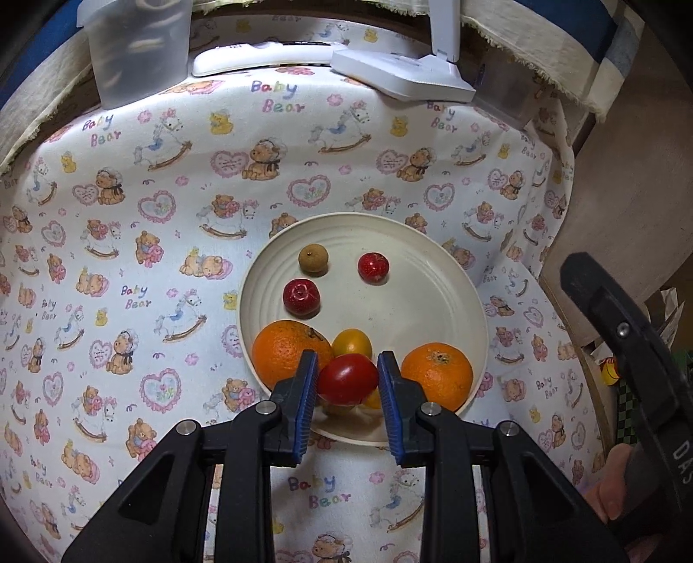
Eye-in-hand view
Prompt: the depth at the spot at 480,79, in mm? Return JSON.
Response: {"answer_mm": 187}

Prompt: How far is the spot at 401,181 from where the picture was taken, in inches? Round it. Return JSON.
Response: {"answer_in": 9}

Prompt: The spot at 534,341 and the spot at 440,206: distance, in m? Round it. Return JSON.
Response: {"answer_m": 0.19}

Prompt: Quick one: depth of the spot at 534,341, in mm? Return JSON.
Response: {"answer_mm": 242}

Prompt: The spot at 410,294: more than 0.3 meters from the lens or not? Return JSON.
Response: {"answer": false}

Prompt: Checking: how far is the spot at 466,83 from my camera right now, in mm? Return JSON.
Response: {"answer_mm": 179}

